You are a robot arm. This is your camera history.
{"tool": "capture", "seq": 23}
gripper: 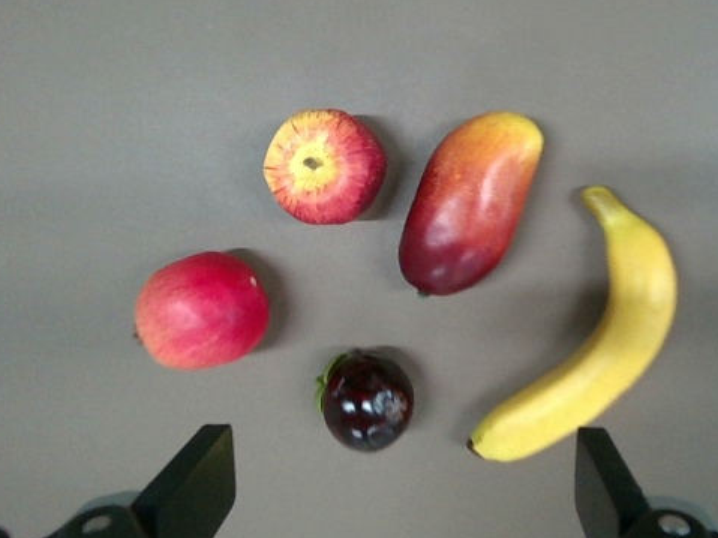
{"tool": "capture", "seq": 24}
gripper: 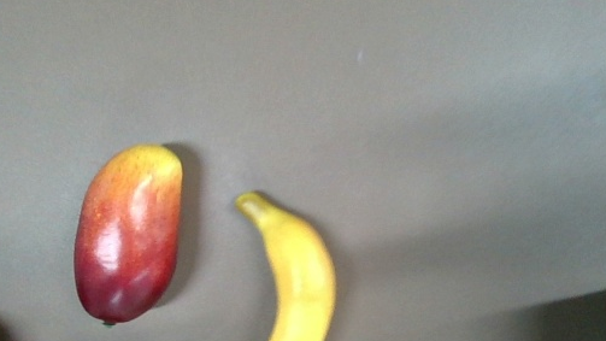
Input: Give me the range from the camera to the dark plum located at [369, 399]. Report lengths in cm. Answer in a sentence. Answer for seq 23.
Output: The dark plum located at [369, 399] has a depth from the camera of 35.8 centimeters.
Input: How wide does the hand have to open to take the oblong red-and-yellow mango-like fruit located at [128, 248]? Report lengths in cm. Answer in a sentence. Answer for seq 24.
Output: The true width of the oblong red-and-yellow mango-like fruit located at [128, 248] is 6.2 centimeters.
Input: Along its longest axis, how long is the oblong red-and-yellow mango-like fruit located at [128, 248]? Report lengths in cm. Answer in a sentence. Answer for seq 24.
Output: A ruler laid along the oblong red-and-yellow mango-like fruit located at [128, 248] would read about 11.5 centimeters.
